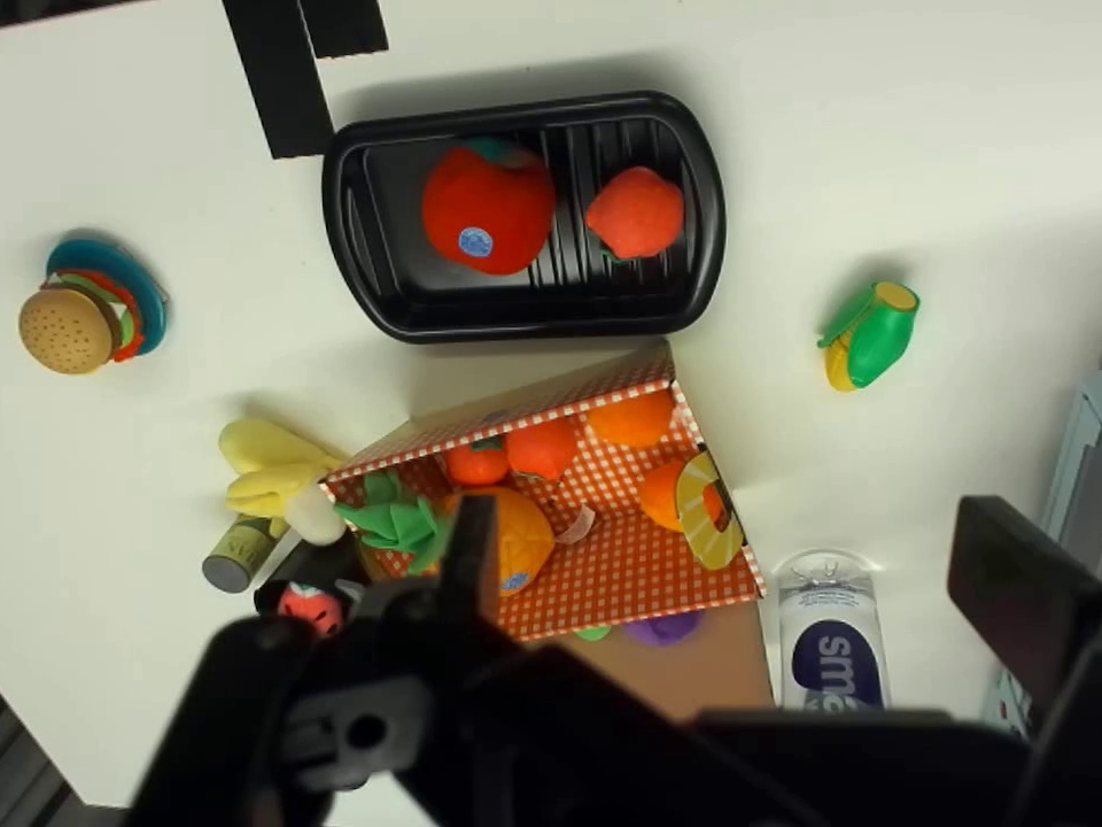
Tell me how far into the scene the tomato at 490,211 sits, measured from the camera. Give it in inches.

about 18.8 inches

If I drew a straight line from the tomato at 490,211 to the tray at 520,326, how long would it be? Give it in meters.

about 0.106 meters

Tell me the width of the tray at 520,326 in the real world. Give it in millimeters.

about 151 millimeters

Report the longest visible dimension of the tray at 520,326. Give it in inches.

about 10.4 inches

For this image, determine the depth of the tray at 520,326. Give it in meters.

about 0.567 meters

